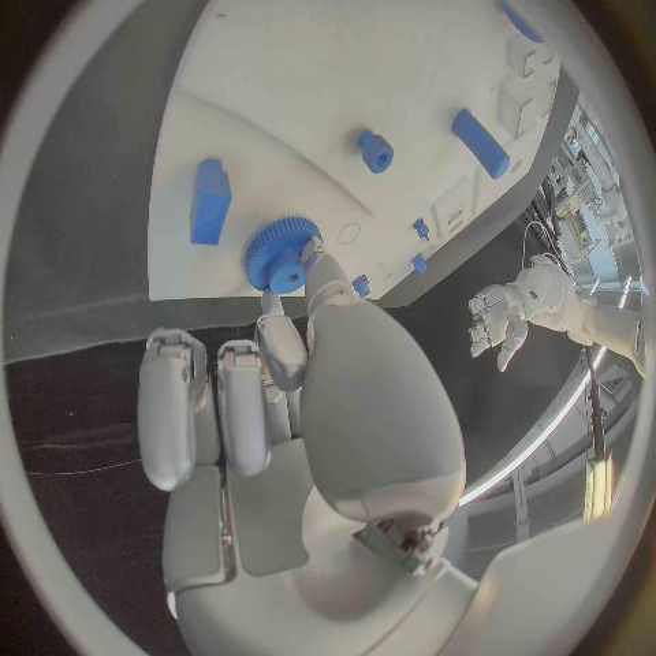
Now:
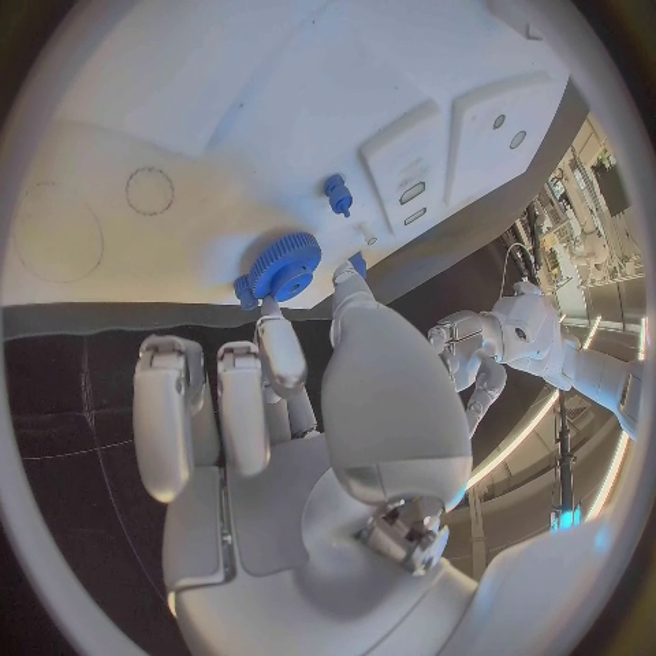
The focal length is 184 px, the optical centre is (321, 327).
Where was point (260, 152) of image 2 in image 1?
[396, 214]
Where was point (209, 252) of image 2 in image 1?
[353, 262]
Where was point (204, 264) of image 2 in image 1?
[346, 269]
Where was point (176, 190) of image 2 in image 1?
[359, 231]
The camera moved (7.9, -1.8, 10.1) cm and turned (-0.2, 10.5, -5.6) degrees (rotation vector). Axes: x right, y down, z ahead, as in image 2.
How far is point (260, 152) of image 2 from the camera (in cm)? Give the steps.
In image 1: (396, 214)
Lens distortion: too large to triangulate
Depth ≈ 6.7 cm
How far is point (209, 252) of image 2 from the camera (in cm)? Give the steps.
In image 1: (353, 262)
Lens distortion: too large to triangulate
Depth ≈ 10.5 cm
